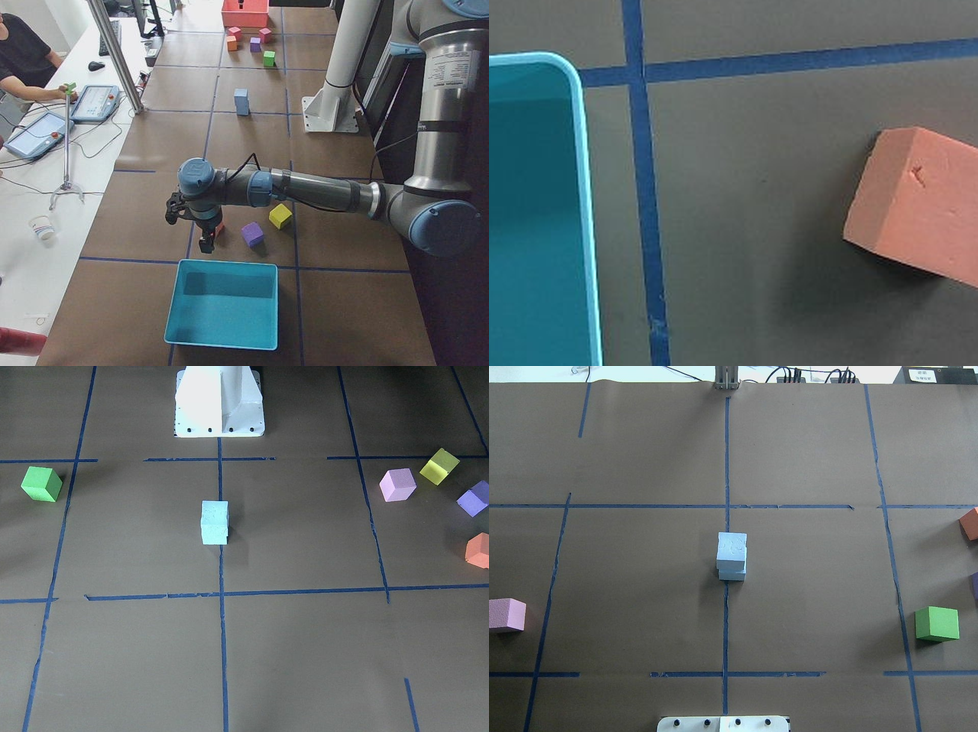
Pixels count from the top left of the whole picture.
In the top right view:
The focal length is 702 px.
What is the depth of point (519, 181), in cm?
36.7
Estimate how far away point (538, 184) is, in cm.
36.8
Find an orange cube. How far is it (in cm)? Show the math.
Pixel: (944, 208)
Endpoints: (920, 269), (964, 144)
Apparent size = √((964 - 920)² + (269 - 144)²) = 133 px
True size ≈ 6.0 cm
Depth = focal length · true size / apparent size = 702 · 6.0 / 133 = 31.7 cm
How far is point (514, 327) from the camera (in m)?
0.369
